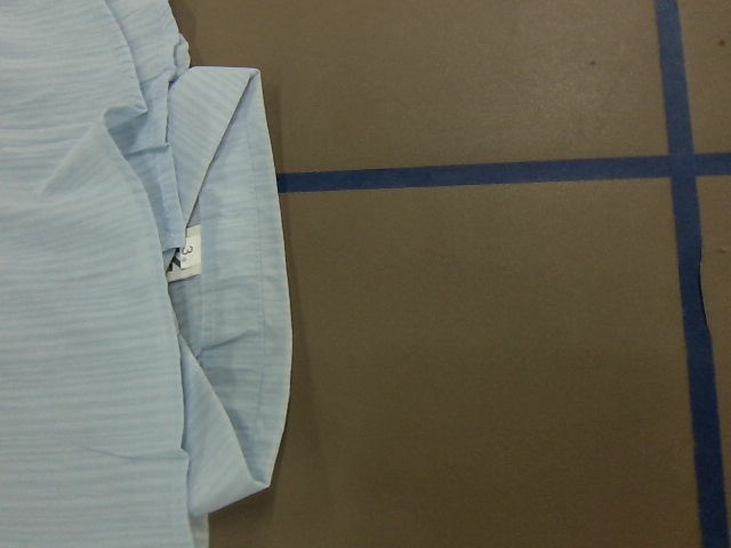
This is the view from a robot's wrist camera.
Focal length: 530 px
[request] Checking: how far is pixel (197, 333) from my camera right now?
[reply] Depth: 24.6 centimetres.
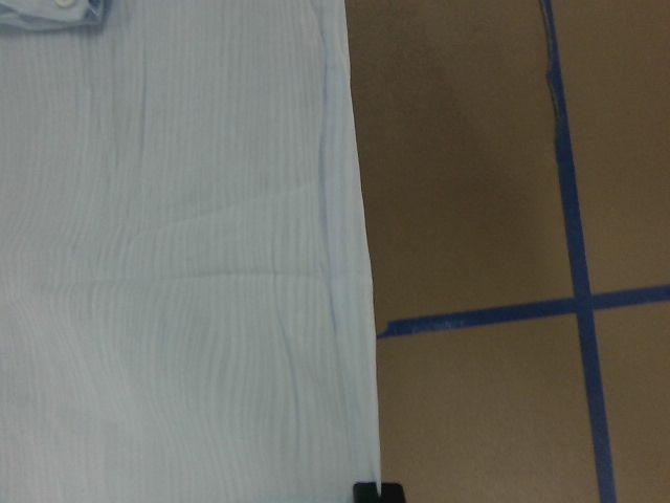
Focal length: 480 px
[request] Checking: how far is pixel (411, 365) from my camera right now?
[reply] Depth: 29.3 centimetres.
